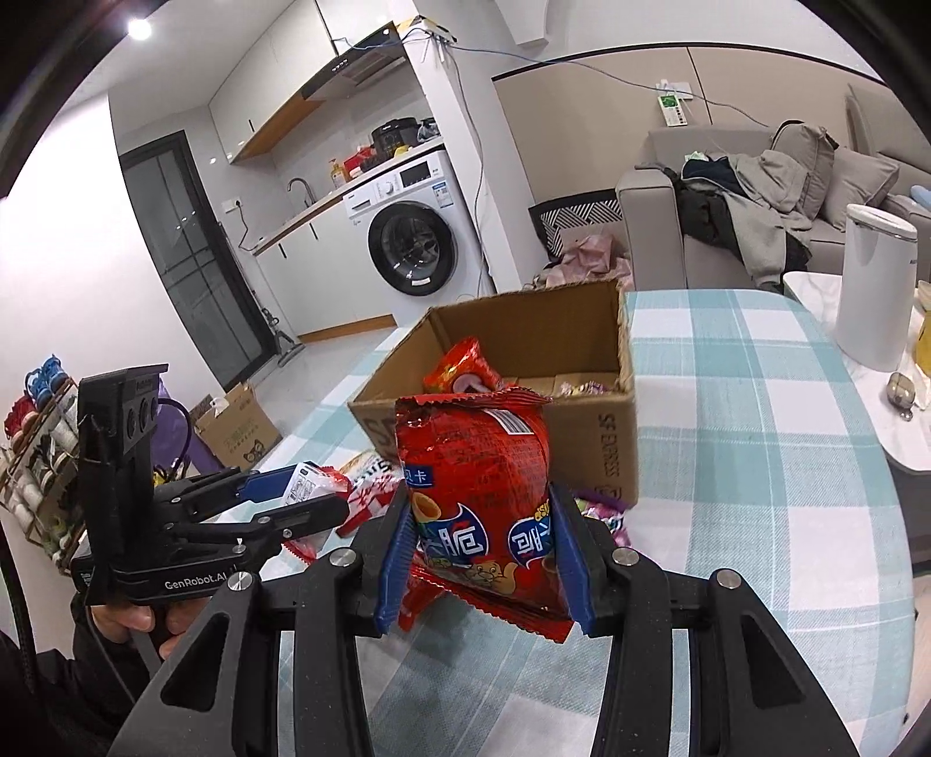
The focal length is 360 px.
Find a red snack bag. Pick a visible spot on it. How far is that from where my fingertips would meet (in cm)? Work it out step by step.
Where the fingertips would meet: at (485, 501), depth ≈ 12.9 cm
Red snack bag: at (473, 456), depth ≈ 10.5 cm
Ahead = object depth − fingertip depth = 10.5 − 12.9 = -2.4 cm
Right of the fingertips ≈ -0.4 cm
Down from the fingertips ≈ -2.1 cm
Straight-line distance = √(ahead² + right² + down²) = √((-2.4)² + (-0.4)² + (-2.1)²) = 3.2 cm
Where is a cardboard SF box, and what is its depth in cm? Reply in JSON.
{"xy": [240, 435], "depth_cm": 122.7}
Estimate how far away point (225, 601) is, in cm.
5.6
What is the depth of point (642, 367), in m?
0.327
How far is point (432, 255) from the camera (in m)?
1.652
